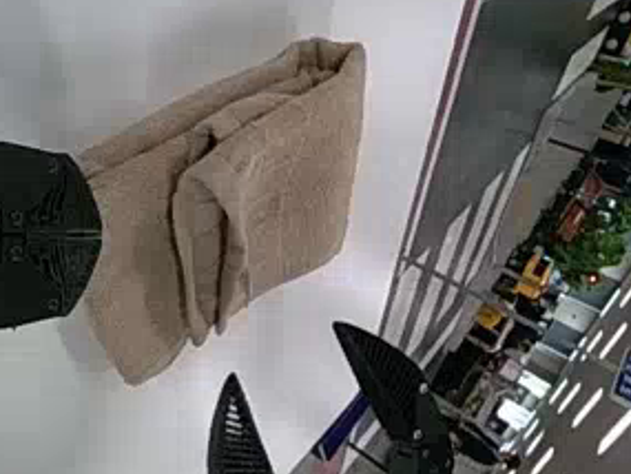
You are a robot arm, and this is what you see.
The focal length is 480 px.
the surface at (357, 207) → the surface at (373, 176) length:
37 millimeters
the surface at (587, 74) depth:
6927 millimeters
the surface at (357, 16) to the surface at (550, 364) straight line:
9691 millimeters
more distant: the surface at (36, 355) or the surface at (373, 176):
the surface at (373, 176)
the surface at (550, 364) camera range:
8855 millimeters
